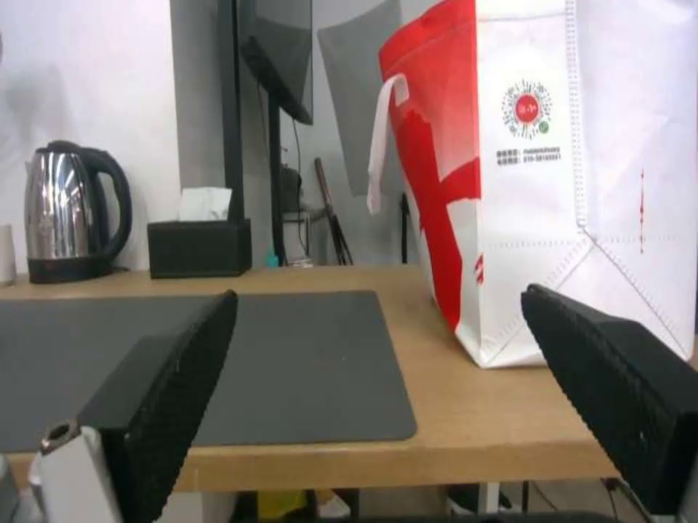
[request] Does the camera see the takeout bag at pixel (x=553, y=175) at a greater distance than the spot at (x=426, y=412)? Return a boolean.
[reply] True
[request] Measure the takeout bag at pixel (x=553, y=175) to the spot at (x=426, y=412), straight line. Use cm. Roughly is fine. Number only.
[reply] 21
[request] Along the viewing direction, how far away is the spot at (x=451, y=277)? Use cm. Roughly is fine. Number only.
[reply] 39
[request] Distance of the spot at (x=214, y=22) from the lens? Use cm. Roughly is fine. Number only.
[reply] 107
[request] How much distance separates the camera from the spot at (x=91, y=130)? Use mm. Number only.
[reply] 890
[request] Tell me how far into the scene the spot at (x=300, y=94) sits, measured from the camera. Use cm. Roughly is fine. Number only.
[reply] 142
